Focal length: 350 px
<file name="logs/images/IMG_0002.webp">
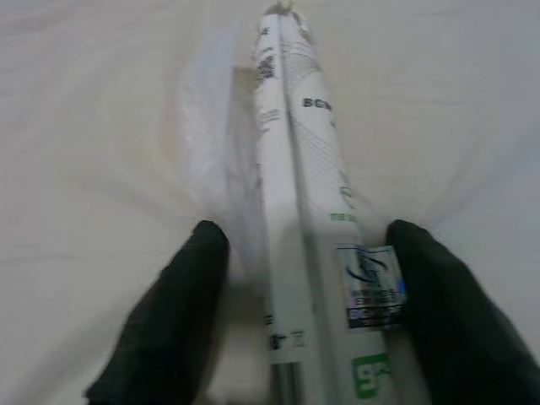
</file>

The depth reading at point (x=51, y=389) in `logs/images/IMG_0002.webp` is 9 centimetres.
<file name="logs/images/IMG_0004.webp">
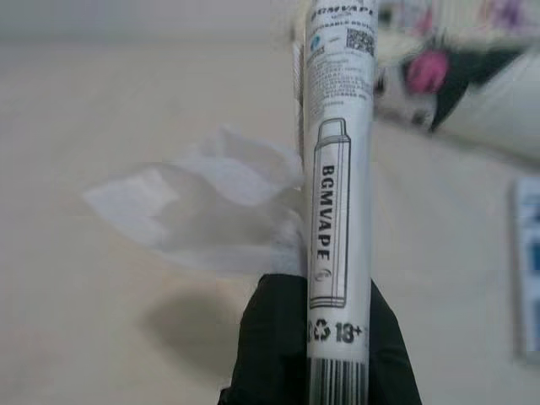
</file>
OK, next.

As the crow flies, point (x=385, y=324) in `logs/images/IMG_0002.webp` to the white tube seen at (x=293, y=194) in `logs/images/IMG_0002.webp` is 4 centimetres.
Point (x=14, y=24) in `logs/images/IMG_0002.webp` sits 19 centimetres from the camera.
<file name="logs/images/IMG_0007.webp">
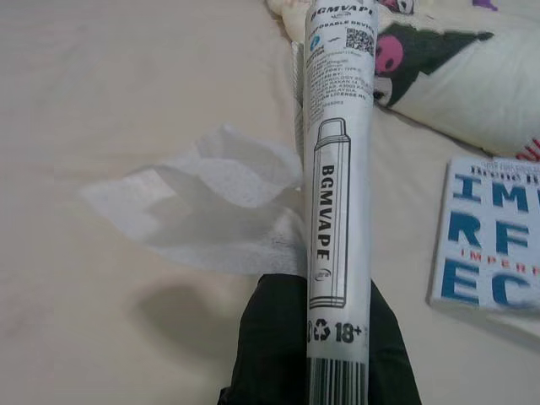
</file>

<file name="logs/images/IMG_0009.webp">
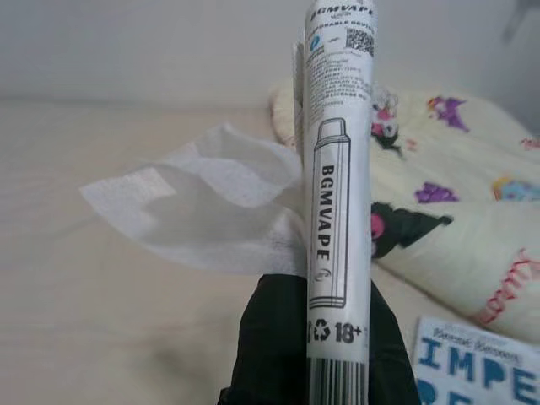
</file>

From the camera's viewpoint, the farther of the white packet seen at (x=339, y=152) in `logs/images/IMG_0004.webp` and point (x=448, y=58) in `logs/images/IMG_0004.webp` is point (x=448, y=58) in `logs/images/IMG_0004.webp`.
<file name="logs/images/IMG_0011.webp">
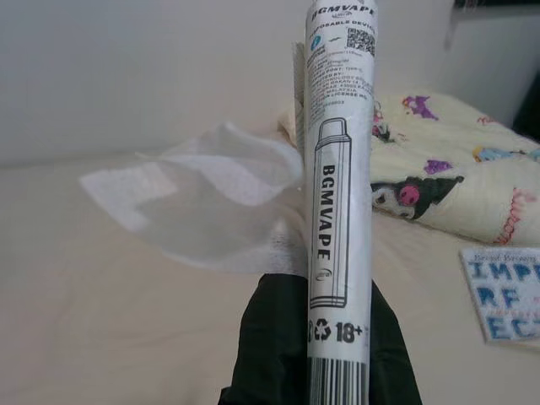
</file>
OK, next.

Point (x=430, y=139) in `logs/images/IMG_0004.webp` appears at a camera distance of 37 centimetres.
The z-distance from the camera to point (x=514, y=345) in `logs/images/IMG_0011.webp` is 51 centimetres.
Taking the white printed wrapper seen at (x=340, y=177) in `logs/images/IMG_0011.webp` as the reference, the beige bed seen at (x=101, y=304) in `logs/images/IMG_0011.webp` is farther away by 47 centimetres.
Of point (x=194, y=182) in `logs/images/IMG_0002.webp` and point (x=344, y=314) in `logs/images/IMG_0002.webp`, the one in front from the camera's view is point (x=344, y=314) in `logs/images/IMG_0002.webp`.
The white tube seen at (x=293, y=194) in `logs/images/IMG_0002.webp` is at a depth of 9 centimetres.
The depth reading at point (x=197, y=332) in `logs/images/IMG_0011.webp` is 51 centimetres.
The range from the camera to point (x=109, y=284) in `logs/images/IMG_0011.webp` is 58 centimetres.
